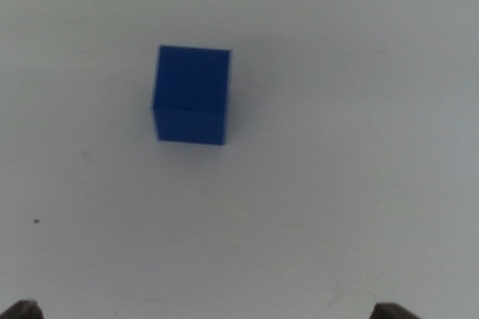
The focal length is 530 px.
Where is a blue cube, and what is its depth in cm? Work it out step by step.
Position in the image: (191, 97)
Opposite edges: (187, 141), (193, 48)
Apparent size = √((193 - 187)² + (141 - 48)²) = 93 px
Physical size ≈ 6.8 cm
Distance = focal length × physical size / apparent size = 530 × 6.8 / 93 = 38.8 cm
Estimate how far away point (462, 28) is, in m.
0.44
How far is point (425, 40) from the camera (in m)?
0.43
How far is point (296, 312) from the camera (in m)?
0.36
